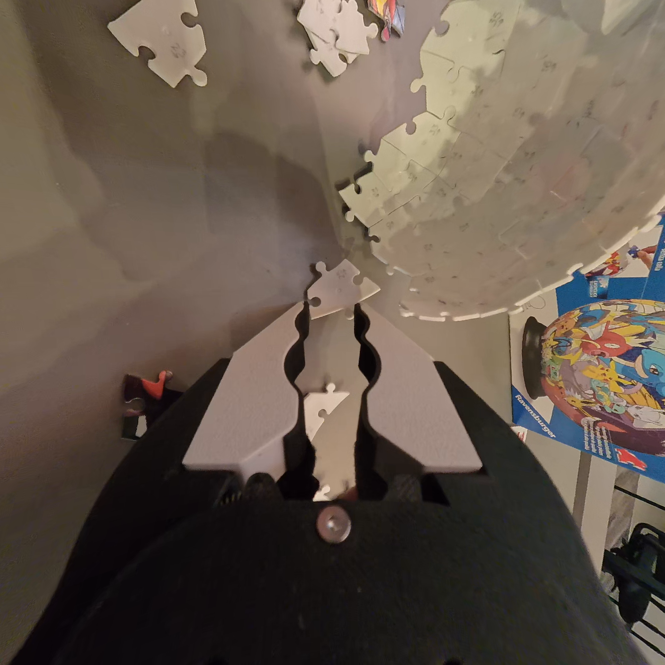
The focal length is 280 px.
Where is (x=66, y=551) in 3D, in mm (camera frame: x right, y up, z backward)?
(-110, -91, -116)

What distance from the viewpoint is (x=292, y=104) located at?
13.8 centimetres

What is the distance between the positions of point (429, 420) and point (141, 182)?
0.138m

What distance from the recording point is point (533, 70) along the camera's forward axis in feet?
0.397

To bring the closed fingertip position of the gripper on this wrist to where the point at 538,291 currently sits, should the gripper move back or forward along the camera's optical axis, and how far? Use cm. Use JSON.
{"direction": "back", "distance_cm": 3.3}

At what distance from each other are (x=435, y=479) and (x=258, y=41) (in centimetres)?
18.5

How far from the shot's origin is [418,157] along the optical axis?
160 mm

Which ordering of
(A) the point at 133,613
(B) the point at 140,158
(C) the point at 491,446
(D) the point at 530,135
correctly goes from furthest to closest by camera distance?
(D) the point at 530,135 → (B) the point at 140,158 → (C) the point at 491,446 → (A) the point at 133,613

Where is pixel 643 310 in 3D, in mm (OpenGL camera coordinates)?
(206, 15, -185)

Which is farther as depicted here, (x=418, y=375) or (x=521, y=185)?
(x=521, y=185)

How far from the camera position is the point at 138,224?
114mm

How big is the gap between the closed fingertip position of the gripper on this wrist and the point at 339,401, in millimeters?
62

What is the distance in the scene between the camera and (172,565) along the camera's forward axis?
44mm

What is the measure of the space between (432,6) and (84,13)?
0.615 ft

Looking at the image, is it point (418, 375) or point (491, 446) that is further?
point (418, 375)

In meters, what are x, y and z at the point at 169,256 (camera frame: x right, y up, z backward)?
(-0.070, 0.033, -0.121)

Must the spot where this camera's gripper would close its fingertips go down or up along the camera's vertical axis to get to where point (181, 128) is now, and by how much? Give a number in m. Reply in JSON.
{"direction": "up", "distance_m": 0.070}

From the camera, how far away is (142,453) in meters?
0.065

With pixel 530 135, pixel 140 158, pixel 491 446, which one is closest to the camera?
pixel 491 446

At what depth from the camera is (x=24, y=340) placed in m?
0.101

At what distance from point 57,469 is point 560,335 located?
12.83 inches

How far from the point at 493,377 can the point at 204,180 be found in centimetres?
27.5

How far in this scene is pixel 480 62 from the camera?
12.7 cm

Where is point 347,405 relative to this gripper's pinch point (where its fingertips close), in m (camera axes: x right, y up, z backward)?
(0.009, -0.062, -0.029)

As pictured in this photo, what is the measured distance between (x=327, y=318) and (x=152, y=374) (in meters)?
0.092

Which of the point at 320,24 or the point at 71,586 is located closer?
the point at 71,586

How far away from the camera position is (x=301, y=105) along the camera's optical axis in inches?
5.50
